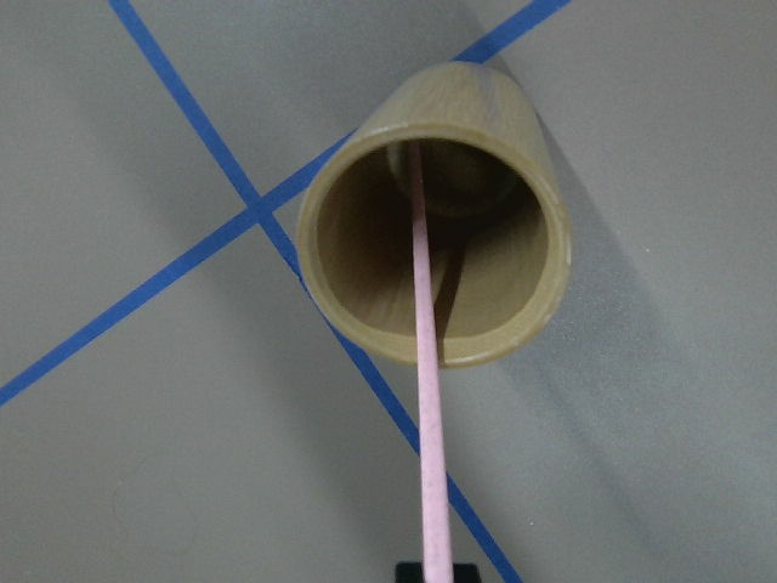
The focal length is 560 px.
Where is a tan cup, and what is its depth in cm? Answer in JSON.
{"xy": [498, 213], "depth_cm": 26.8}
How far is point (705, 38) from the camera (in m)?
0.25
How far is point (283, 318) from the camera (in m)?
0.33
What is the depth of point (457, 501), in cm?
34.6
